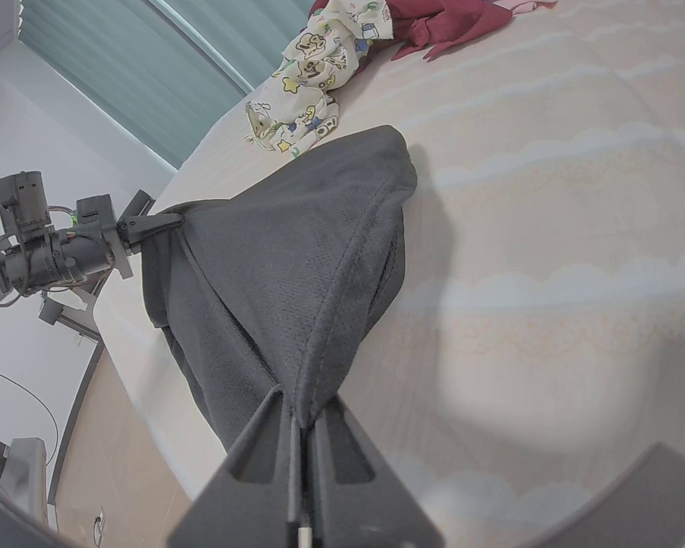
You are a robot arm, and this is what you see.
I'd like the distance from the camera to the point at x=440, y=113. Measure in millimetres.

Looks like 180 mm.

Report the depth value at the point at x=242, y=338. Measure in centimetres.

It's 12.6 cm away.

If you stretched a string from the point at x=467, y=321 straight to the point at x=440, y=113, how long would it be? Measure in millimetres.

Straight line: 166 mm.

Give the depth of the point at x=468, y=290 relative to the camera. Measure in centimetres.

Estimated at 11.2 cm.

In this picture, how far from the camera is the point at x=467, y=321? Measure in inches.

Its depth is about 4.2 in.

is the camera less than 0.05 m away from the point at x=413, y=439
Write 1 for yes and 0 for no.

0

